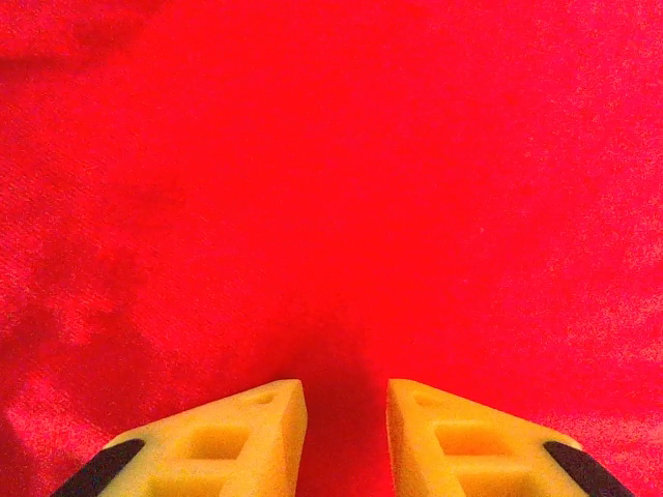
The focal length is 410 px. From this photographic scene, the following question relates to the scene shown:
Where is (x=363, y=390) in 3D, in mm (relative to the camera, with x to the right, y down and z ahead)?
(6, 33, 96)

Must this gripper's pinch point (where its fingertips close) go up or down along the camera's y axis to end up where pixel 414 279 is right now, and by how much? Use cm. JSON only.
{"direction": "up", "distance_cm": 2.8}

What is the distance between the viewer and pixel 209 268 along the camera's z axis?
8.7 cm

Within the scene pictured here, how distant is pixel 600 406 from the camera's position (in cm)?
10.6

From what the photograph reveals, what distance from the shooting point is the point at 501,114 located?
0.310 ft

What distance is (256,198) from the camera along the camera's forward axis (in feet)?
0.291

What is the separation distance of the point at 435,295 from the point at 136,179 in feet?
0.232

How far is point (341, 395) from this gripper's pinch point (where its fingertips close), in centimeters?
0.2

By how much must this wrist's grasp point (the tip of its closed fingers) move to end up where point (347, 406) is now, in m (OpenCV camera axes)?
(0.001, 0.002, 0.002)

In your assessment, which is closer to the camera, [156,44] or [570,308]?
[156,44]

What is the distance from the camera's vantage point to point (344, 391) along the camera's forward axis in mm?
95

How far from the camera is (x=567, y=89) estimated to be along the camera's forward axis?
96 millimetres

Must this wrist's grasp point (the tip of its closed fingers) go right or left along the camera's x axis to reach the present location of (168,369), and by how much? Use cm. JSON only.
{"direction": "left", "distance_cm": 3.7}

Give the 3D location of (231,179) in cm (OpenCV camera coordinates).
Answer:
(-2.3, -1.5, 8.7)

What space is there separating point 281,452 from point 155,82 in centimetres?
7.5

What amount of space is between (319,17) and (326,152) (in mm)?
28

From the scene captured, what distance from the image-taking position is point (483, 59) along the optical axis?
0.091 m

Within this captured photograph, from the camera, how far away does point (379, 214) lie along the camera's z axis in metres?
0.093

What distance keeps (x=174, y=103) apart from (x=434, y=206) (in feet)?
0.199

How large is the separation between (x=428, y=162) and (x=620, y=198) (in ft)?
0.173

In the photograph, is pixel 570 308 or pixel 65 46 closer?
pixel 65 46

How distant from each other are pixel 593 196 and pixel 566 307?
0.029m

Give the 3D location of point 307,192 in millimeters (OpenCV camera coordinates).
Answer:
(-7, -13, 90)

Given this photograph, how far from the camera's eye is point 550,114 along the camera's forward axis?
0.096m
